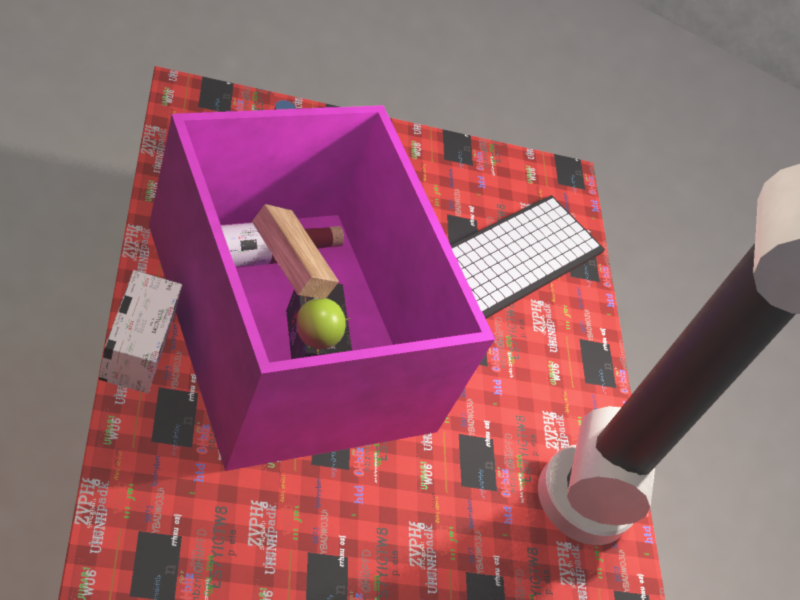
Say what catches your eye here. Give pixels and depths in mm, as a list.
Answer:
- block [295, 252]: 1455 mm

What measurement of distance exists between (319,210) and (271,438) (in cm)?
44.2

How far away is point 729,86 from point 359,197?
2457 millimetres

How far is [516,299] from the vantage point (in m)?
1.750

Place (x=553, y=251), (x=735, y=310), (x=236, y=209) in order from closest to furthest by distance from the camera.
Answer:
(x=735, y=310)
(x=236, y=209)
(x=553, y=251)

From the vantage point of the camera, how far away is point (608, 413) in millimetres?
1503

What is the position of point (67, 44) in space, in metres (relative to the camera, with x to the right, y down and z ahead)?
(-0.858, -0.660, 2.995)

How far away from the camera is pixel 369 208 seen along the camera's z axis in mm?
1656

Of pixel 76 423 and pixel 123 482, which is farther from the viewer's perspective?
pixel 76 423

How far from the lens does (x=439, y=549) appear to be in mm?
1463

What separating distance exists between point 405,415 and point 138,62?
185.6 centimetres

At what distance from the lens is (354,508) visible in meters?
1.462

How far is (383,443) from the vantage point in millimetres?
1535

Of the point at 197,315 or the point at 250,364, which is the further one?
the point at 197,315

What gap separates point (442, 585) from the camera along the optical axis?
1.433 metres

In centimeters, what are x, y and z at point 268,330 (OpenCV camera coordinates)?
(-18.0, 4.2, 158.7)

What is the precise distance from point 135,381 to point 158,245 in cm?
23.2

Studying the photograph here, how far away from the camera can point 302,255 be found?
4.780 feet
